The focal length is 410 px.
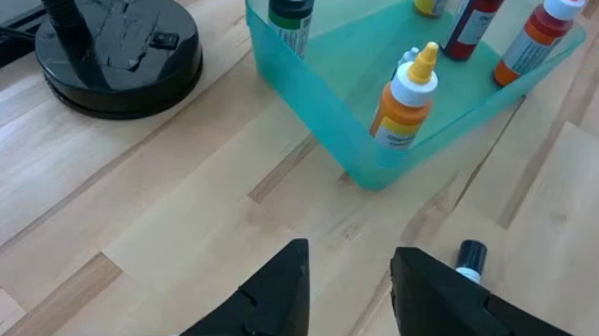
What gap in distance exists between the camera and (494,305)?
0.07 meters

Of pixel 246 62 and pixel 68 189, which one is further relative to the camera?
pixel 246 62

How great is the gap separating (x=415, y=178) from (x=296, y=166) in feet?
0.32

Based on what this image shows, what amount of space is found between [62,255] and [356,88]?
10.52 inches

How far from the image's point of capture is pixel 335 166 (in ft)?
1.08

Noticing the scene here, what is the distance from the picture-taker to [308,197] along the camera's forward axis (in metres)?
0.31

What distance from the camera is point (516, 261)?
30.0 centimetres

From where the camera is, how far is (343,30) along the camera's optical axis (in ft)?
1.36

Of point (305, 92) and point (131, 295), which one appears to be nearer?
point (131, 295)

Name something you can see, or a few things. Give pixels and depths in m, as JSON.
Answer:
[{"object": "teal tray", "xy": [356, 72], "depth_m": 0.386}, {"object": "black round-based stand", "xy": [119, 50], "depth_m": 0.332}]

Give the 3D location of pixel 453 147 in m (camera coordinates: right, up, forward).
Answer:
(0.136, 0.018, 0.353)

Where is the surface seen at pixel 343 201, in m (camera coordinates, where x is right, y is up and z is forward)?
(0.034, -0.026, 0.313)

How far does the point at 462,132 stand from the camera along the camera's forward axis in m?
0.35

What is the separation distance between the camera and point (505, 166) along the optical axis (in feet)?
1.14

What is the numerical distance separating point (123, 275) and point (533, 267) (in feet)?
0.97

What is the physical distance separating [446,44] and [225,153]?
9.77 inches

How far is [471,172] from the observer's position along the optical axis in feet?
1.11
